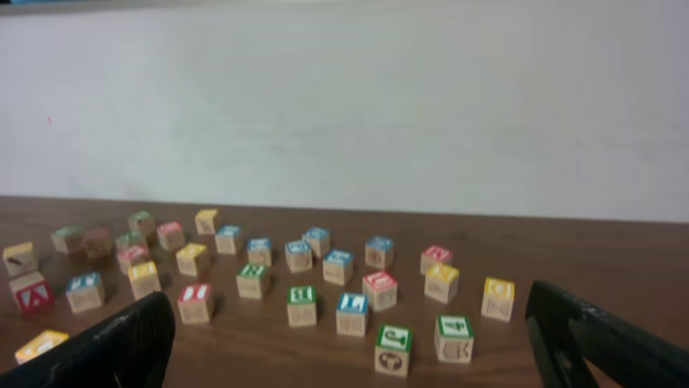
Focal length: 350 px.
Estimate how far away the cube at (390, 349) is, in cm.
30.9
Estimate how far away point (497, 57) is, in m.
0.532
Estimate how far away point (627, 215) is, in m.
0.589
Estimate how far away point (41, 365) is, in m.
0.060
